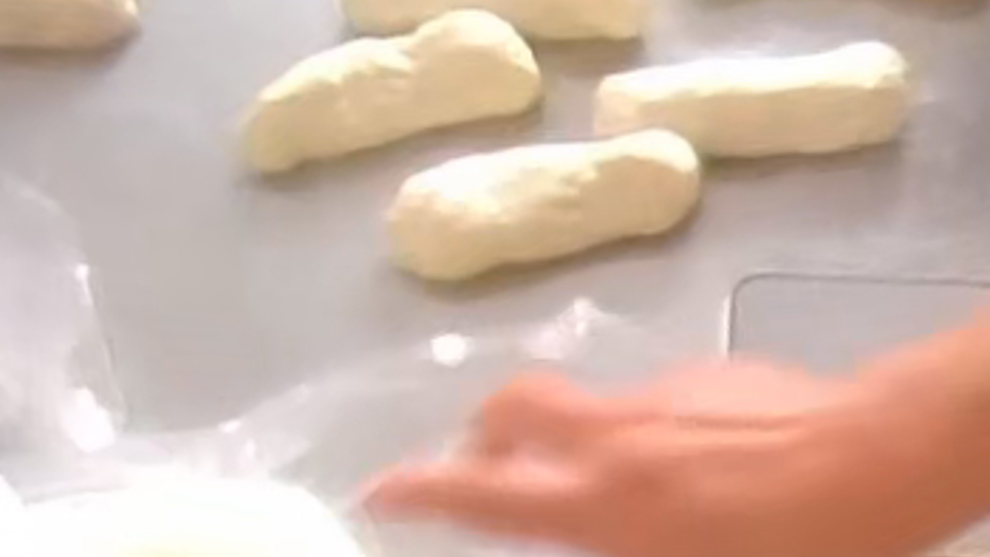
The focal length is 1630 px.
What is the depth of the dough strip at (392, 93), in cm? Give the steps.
Edge pixels: (242, 123), (533, 51)
Physical size ≈ 13.4 cm
Size in the image = √((533 - 242)² + (123 - 51)²) = 300 px
Depth = focal length × physical size / size in the image = 1630 × 13.4 / 300 = 72.8 cm
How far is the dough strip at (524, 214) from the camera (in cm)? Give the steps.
Edge pixels: (386, 235), (702, 164)
Physical size ≈ 13.8 cm
Size in the image = √((702 - 386)² + (235 - 164)²) = 324 px
Depth = focal length × physical size / size in the image = 1630 × 13.8 / 324 = 69.4 cm
